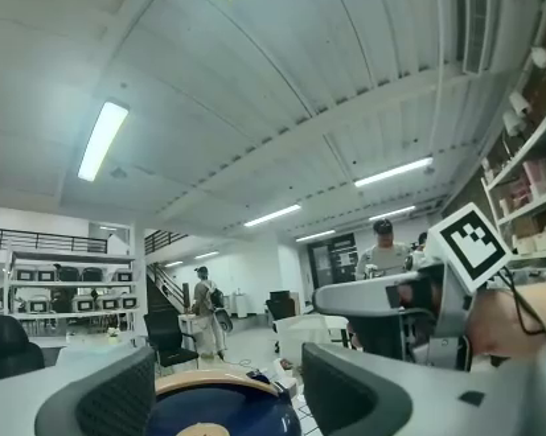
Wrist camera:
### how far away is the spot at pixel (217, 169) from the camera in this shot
approximately 9.1 ft

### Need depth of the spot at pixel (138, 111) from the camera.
approximately 5.1 ft

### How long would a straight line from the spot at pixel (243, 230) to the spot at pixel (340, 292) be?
approximately 16.8 ft

